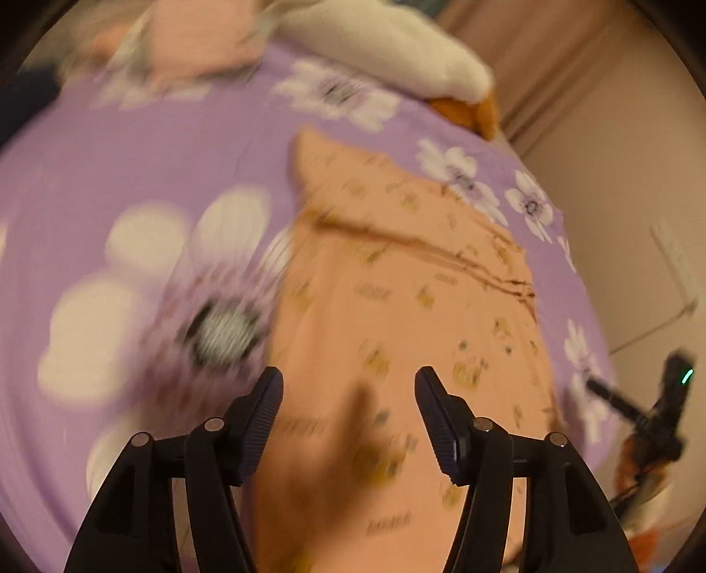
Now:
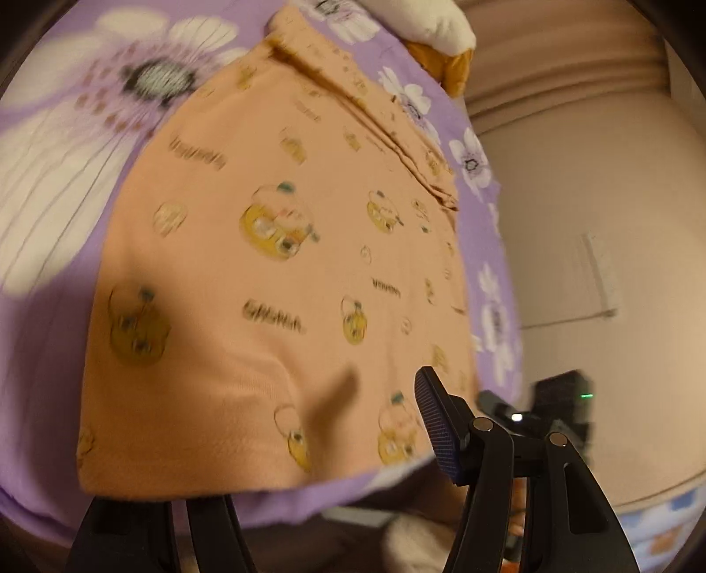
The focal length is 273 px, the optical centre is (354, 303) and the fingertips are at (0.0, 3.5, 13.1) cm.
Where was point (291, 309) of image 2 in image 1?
[401, 510]
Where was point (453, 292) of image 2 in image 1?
[541, 394]
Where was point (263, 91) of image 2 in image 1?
[326, 302]
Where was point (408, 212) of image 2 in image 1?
[491, 343]
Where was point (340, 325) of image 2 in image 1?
[440, 501]
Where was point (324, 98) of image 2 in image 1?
[384, 256]
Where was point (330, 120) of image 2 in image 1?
[398, 287]
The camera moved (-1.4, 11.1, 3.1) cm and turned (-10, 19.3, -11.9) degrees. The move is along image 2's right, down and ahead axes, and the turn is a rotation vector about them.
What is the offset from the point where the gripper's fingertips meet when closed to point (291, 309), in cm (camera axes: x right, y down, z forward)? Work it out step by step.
In image 1: (401, 510)
Lens distortion: too large to triangulate
Estimated depth ≈ 13.8 cm
Right of the camera = (x - centre x) * depth / focal length = (291 - 354) * 13.8 / 273 = -3.2 cm
Down from the camera = (y - centre y) * depth / focal length = (309 - 303) * 13.8 / 273 = 0.3 cm
Offset = (right, down, depth) - fingertips = (-3.2, 0.3, 13.8) - (0.0, 3.5, 13.1) = (-3.2, -3.2, 0.7) cm
If I closed now, would that point be between the fingertips? no
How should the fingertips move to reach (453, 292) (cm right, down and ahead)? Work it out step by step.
In image 1: (541, 394)
Lens distortion: too large to triangulate
Estimated depth ≈ 31.9 cm
Right of the camera ≈ 12.1 cm
Down from the camera ≈ -1.4 cm
Offset = (right, down, depth) - fingertips = (12.1, -1.4, 31.9) - (0.0, 3.5, 13.1) = (12.1, -4.9, 18.8) cm
If I closed now, would that point be between the fingertips? no
